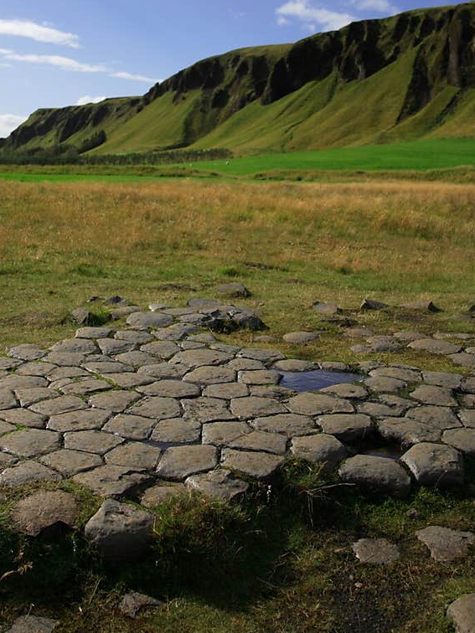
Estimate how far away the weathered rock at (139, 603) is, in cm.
318.0
